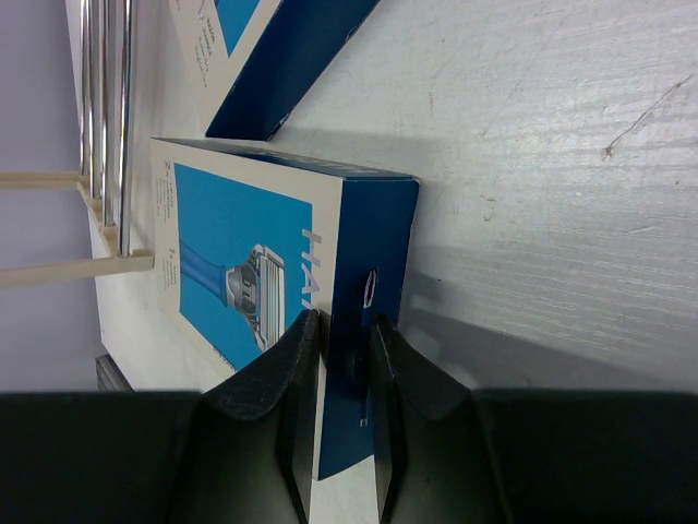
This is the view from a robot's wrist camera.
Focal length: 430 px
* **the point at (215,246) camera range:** 0.204 m.
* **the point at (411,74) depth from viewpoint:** 0.144 m.
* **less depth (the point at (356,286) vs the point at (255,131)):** The point at (356,286).
